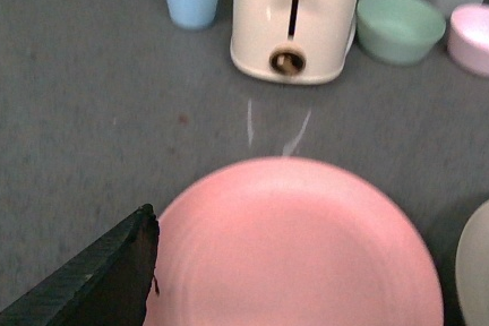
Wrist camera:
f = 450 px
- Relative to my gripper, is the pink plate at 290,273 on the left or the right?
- left
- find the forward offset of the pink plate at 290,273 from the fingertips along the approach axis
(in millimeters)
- 180mm
